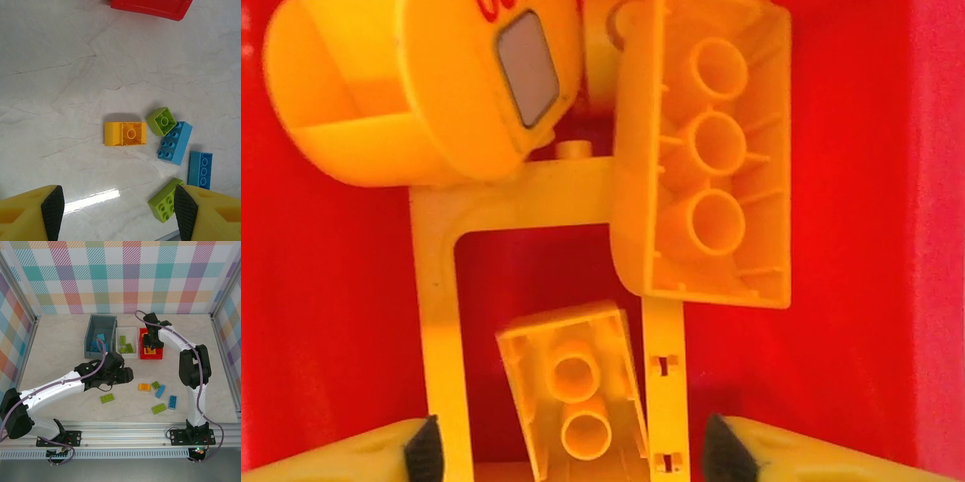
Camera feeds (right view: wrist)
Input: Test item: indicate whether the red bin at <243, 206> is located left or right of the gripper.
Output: left
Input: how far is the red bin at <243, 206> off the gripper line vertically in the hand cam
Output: 5 cm up
